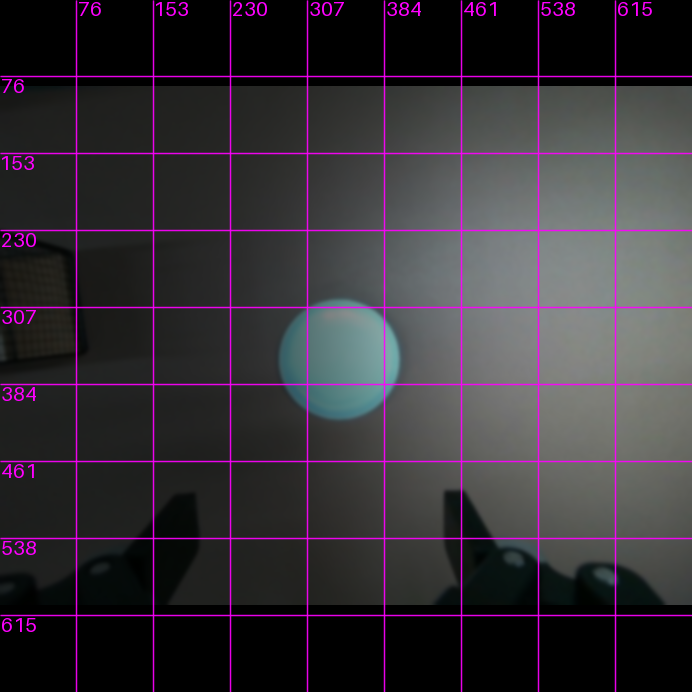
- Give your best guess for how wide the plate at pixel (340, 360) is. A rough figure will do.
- ~19 centimetres
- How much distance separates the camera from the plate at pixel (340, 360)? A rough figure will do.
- ~66 centimetres
